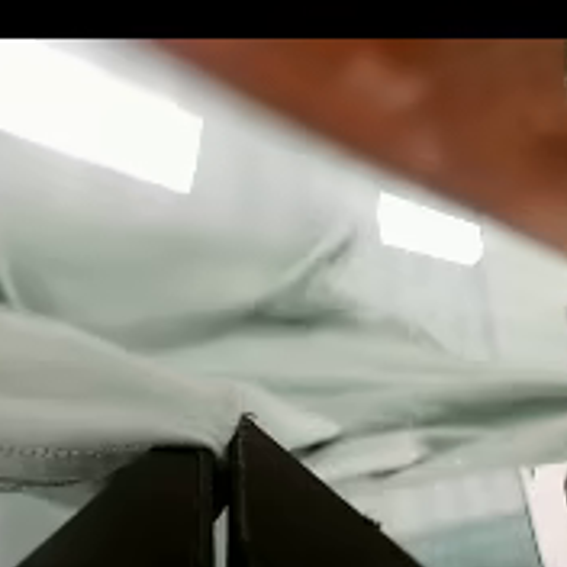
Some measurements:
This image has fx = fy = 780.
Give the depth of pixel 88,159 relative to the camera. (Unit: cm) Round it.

56

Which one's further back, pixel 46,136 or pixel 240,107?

pixel 240,107

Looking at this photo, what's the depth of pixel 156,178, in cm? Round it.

61

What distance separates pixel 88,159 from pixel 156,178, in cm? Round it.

6

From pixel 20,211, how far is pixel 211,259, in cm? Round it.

17

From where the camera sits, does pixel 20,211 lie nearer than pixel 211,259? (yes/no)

yes

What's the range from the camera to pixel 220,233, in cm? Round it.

65

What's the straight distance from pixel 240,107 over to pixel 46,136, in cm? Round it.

23

